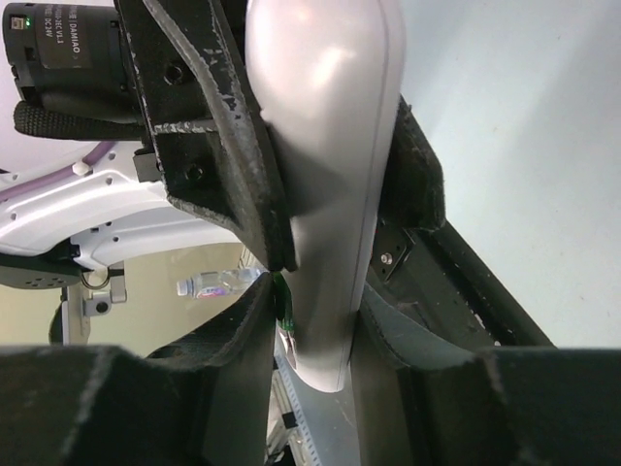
1. closest to cam between the spot at (26, 417) and the spot at (577, 259)? Tell me briefly.
The nearer one is the spot at (26, 417).
2. Ranking the spot at (127, 18) and the spot at (558, 274) by distance from the camera, which comes out farther? Tell me briefly.
The spot at (558, 274), I'd say.
3. Camera-to-spot at (156, 434) range? Tell me briefly.
It's roughly 1.6 in from the lens.
4. Please tell me the depth of the spot at (109, 158) as seen from the camera. Tell me briefly.
10.9 in or so.
5. how far away is the spot at (557, 290) from the camera in this shot
Tell me briefly.
Estimated at 11.4 in.
